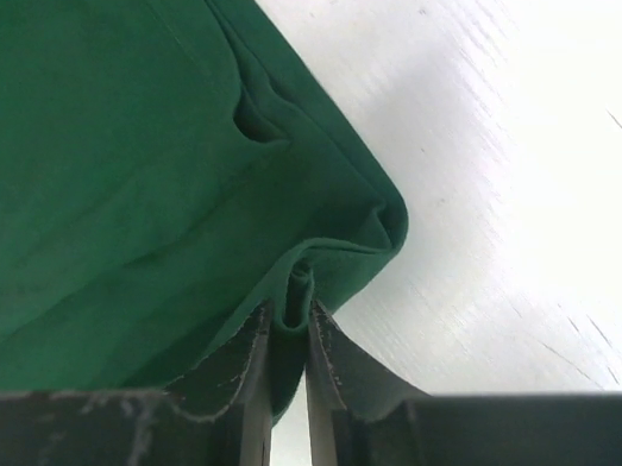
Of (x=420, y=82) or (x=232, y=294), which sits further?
(x=232, y=294)

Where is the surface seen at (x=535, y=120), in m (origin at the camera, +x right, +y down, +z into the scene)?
(0.086, -0.043, 0.182)

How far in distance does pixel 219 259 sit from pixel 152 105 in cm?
7.9

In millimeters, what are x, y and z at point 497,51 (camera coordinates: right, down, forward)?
(70, -68, 179)

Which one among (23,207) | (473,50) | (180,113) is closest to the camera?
(473,50)

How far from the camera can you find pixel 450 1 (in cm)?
17.9

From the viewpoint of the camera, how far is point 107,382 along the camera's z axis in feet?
0.89

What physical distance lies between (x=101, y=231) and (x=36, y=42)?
0.09 metres

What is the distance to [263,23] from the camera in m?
0.20

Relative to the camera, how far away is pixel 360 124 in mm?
198

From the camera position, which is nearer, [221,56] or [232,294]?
[221,56]

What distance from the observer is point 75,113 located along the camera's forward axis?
0.22 metres

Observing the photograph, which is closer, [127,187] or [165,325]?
[127,187]

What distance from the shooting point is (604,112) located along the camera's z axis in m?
0.18

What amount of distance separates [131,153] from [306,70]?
9.2cm

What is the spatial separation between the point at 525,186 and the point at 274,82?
0.11 metres

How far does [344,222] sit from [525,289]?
0.270 feet

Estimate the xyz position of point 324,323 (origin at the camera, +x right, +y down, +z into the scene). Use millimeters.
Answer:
(3, 23, 117)

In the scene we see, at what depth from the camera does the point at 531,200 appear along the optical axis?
7.49 inches

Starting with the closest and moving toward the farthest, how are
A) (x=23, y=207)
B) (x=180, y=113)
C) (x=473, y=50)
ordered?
(x=473, y=50)
(x=180, y=113)
(x=23, y=207)

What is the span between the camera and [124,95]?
214mm

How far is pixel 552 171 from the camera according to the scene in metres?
0.19

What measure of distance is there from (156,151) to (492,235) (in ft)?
0.51
